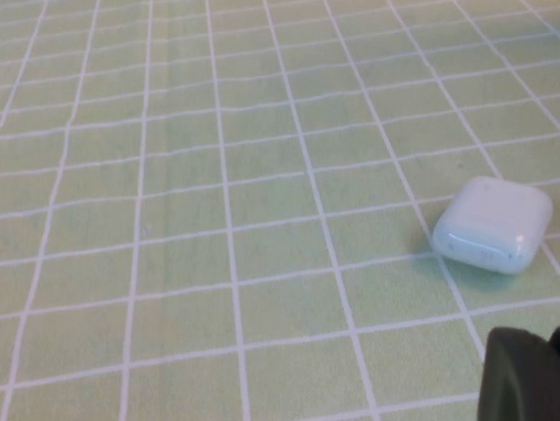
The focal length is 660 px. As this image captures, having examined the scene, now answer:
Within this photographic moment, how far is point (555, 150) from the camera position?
35.9cm

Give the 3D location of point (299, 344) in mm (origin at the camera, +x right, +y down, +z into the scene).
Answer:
(8, 57, 278)

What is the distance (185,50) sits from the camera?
50.6 cm

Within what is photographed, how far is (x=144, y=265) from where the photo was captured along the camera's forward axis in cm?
32.7

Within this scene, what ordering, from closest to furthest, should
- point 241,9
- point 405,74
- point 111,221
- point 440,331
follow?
point 440,331, point 111,221, point 405,74, point 241,9

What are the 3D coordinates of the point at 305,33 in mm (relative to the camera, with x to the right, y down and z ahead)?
(19, -132, 503)

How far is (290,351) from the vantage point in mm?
276

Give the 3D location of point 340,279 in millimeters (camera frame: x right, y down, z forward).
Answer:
(28, 32, 304)

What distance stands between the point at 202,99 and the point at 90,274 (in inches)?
6.48

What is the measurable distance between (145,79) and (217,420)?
29.1cm

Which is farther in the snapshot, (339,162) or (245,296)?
(339,162)

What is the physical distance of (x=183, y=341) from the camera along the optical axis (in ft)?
0.941

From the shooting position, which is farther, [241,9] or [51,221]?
[241,9]

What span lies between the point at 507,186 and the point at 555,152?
0.065 meters

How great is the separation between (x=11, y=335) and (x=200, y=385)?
96mm

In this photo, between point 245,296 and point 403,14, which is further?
point 403,14

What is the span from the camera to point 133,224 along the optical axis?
0.353 metres

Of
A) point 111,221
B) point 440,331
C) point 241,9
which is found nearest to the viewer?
point 440,331

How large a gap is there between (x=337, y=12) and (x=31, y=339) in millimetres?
347

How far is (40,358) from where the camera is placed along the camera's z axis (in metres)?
0.289

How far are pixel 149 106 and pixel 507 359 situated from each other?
0.382 metres

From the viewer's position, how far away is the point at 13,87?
19.27 inches

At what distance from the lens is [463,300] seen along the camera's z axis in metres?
0.286
